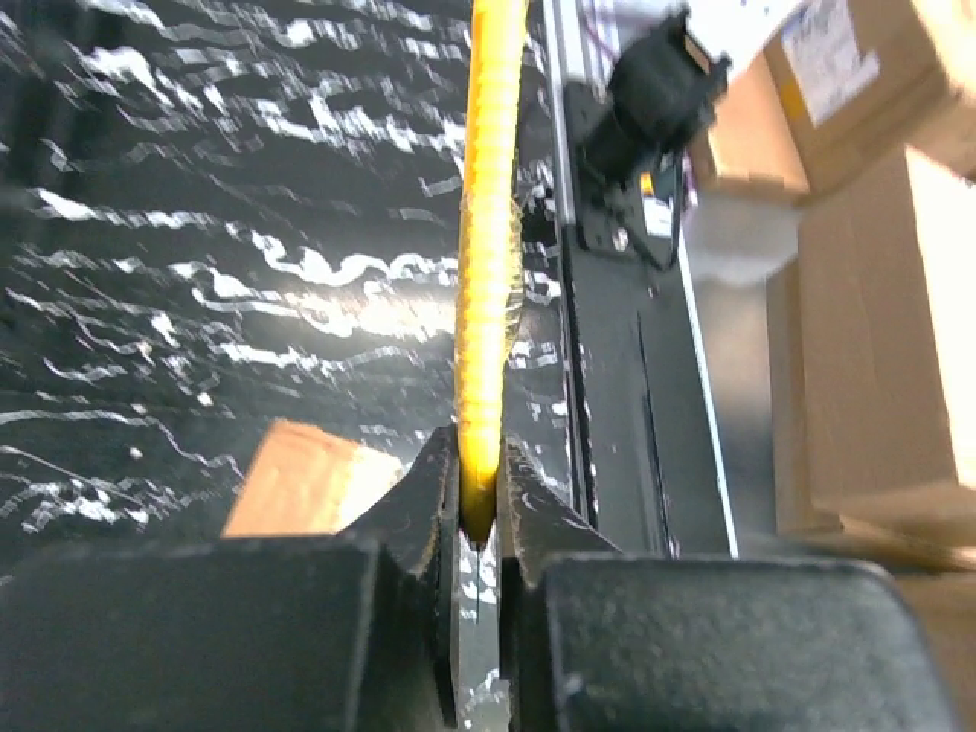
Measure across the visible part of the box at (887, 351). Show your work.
True span ≈ 28.8 cm
Opposite edges: (887, 156), (887, 526)
Span in the image = 526 - 156 = 370 px
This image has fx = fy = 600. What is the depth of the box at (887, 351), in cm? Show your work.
Distance = focal length * true span / span in the image = 600 * 28.8 / 370 = 46.7 cm
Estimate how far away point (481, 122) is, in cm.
11.1
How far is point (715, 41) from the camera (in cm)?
42.2
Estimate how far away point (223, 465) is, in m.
0.361
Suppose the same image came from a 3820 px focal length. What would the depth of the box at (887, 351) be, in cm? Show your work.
Distance = focal length * true span / span in the image = 3820 * 28.8 / 370 = 297.3 cm
